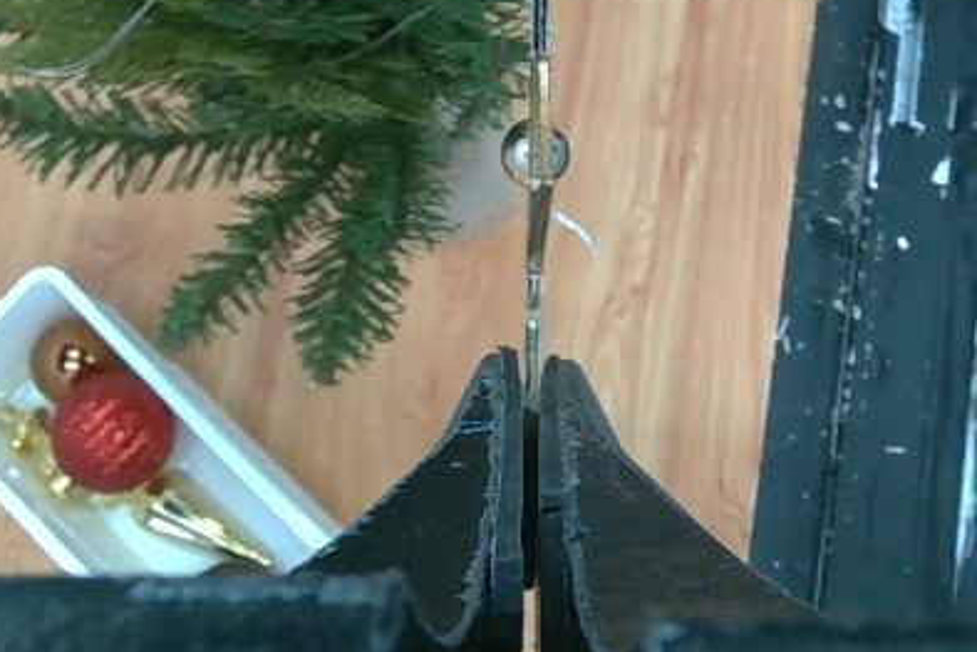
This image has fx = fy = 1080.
Which way should a virtual pan shift the view, left or right, so that the red glitter ball drifts toward the centre? Left
Compared with the left side of the image, does the right side show more or less of the red glitter ball? Less
To keep the part of the white tray @ (92,539) in the shot while discarding one half, left or right, which half goes? Right
